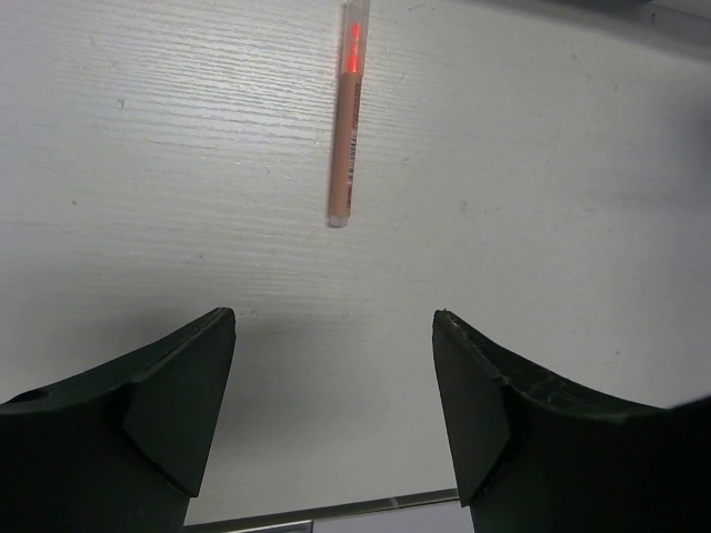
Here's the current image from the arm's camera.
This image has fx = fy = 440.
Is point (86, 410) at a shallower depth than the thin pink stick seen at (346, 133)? yep
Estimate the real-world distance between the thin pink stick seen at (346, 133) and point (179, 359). approx. 6.6 inches
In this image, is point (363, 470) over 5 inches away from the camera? yep
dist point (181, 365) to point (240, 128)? approx. 6.1 inches
